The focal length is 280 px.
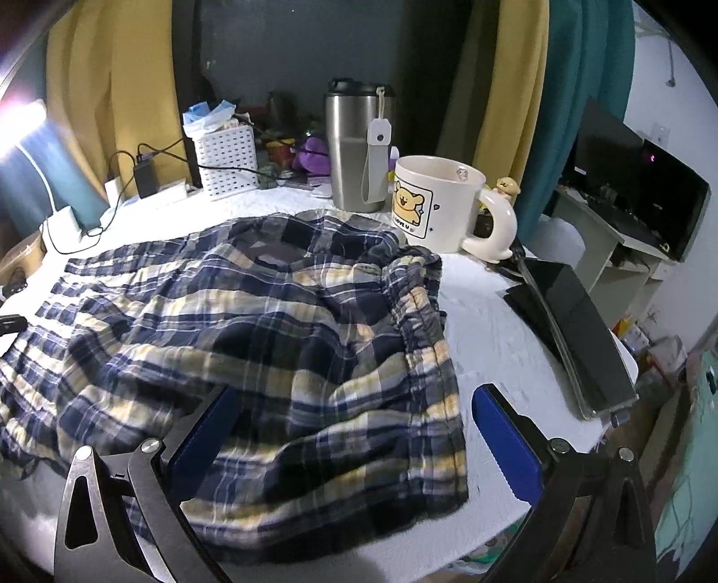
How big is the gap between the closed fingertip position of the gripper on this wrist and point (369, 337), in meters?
0.023

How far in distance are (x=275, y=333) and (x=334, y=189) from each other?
259 millimetres

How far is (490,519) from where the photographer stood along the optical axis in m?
0.104

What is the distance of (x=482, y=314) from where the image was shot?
8.51 inches

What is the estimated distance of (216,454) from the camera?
79 millimetres

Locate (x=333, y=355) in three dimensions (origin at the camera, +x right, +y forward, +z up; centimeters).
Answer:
(-1.2, 13.8, -2.6)

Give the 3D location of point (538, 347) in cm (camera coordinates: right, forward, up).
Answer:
(14.9, 19.0, -3.5)

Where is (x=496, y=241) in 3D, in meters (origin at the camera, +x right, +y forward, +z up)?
(0.134, 0.238, 0.061)

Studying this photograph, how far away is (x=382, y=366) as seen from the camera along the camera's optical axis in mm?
129

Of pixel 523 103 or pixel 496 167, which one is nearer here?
pixel 523 103

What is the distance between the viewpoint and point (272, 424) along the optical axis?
123 millimetres

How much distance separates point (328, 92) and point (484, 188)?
7.98 inches

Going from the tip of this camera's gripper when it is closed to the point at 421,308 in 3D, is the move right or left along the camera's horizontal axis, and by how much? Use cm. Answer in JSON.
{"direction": "right", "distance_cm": 2.8}

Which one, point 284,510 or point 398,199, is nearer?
point 284,510

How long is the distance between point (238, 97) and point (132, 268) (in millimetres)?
452

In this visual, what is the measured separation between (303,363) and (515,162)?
0.617 m

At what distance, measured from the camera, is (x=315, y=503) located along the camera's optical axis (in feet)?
0.289

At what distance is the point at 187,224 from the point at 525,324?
16.88 inches

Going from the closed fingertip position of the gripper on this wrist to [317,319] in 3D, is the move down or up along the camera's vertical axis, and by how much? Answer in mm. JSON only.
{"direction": "up", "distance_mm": 28}

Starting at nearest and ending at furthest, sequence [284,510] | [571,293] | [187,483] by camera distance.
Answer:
[187,483]
[284,510]
[571,293]

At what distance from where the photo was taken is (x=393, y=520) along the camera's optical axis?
8.7cm

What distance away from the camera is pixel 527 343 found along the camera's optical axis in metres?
0.193

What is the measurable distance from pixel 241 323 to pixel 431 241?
0.208 meters

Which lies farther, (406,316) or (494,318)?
(494,318)

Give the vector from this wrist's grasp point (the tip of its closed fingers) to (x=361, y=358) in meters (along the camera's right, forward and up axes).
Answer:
(0.001, 0.007, 0.009)

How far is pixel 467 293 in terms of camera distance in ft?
0.771

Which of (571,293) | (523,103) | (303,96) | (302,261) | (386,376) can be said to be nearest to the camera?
(386,376)
